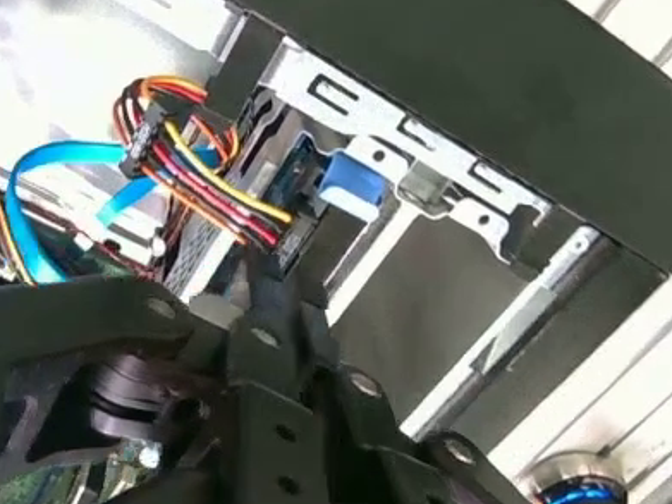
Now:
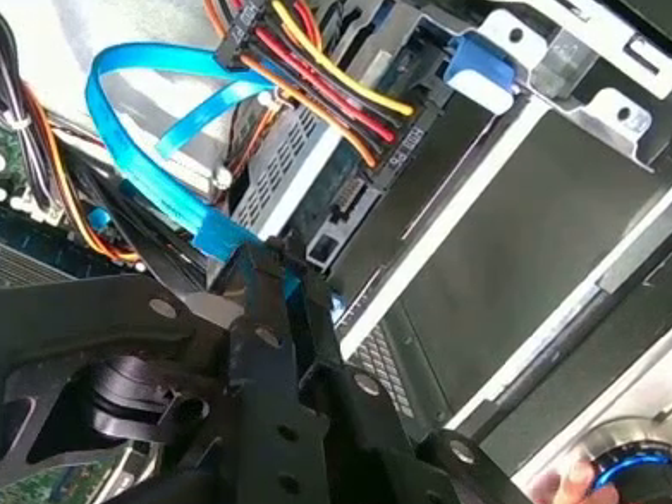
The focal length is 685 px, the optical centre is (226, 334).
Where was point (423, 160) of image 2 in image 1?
[311, 254]
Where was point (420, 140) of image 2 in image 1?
[299, 243]
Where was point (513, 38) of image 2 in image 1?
[376, 158]
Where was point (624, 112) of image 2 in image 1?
[484, 219]
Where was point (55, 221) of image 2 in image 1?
[11, 276]
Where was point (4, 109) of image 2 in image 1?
out of view
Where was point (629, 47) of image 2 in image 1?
[473, 171]
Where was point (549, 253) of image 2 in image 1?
[450, 323]
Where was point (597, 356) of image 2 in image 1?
[473, 430]
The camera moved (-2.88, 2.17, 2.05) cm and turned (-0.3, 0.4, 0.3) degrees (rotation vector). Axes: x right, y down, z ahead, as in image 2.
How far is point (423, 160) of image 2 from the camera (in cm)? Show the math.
Match in image 1: (311, 254)
Lens distortion: small
Corrected for the turn = (311, 254) rotated by (0.3, -0.4, -0.3) degrees = (306, 250)
Shift in x = 306 − 423 = -117 px
Pixels from centre = 306 − 226 = 80 px
Depth = (focal length × move right − pixels from centre × move ahead) / shift = (685 × (-2.88) − 80 × 2.05) / (-117) = (-1972.8 − 164) / (-117) = -2136.8 / (-117) = 18.3 cm
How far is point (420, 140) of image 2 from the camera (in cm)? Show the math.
Match in image 1: (299, 243)
Lens distortion: small
Corrected for the turn = (299, 243) rotated by (0.3, -0.4, -0.3) degrees = (294, 239)
Shift in x = 294 − 420 = -126 px
Pixels from centre = 294 − 226 = 68 px
Depth = (focal length × move right − pixels from centre × move ahead) / shift = (685 × (-2.88) − 68 × 2.05) / (-126) = (-1972.8 − 139.4) / (-126) = -2112.2 / (-126) = 16.8 cm
